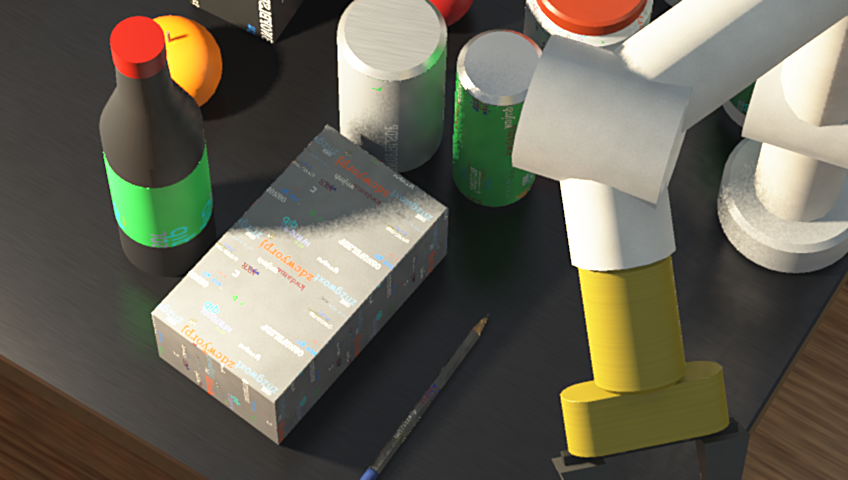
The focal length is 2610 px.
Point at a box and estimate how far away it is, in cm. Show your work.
Position in the image: (301, 283)
Opposite edges: (205, 389), (396, 173)
Size in pixels = √((396 − 205)² + (389 − 173)²) = 288 px
Actual size ≈ 17.5 cm
Distance = focal length × actual size ÷ size in pixels = 2610 × 17.5 ÷ 288 = 158.6 cm
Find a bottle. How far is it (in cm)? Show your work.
Position in the image: (156, 156)
Opposite edges: (104, 153), (204, 140)
Size in pixels = √((204 − 104)² + (153 − 140)²) = 101 px
Actual size ≈ 5.8 cm
Distance = focal length × actual size ÷ size in pixels = 2610 × 5.8 ÷ 101 = 149.9 cm
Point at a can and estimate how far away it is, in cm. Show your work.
Position in the image: (393, 79)
Opposite edges: (339, 86), (444, 86)
Size in pixels = 444 − 339 = 105 px
Actual size ≈ 6.4 cm
Distance = focal length × actual size ÷ size in pixels = 2610 × 6.4 ÷ 105 = 159.1 cm
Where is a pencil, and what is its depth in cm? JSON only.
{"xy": [424, 401], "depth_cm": 158.5}
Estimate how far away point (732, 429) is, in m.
1.367
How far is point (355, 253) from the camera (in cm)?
156.9
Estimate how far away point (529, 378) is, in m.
1.600
